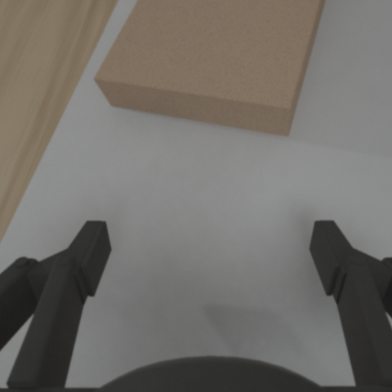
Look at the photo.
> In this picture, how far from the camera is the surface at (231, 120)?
around 196 millimetres
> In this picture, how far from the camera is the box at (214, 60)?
around 192 millimetres
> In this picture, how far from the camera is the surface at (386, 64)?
around 200 millimetres
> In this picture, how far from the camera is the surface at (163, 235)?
around 183 millimetres
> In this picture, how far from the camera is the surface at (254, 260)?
around 168 millimetres
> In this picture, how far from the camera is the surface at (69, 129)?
around 228 millimetres
